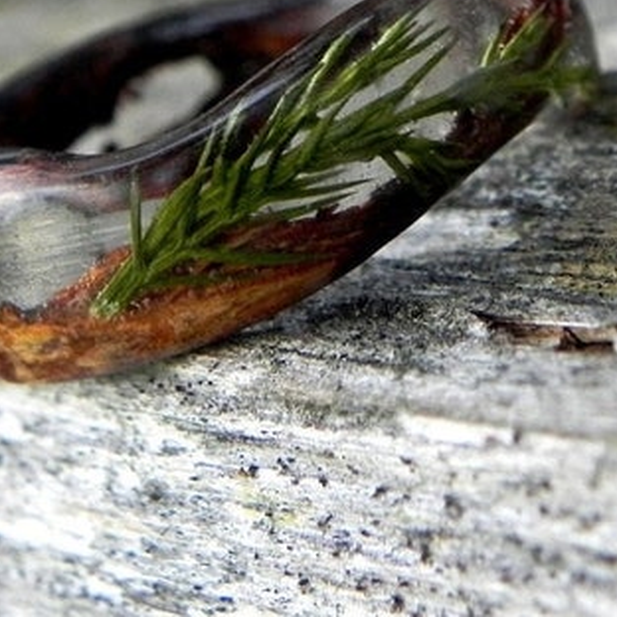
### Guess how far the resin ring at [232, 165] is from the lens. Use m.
0.063

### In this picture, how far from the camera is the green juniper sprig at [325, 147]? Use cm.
6.4

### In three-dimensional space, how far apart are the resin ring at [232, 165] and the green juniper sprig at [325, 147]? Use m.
0.003

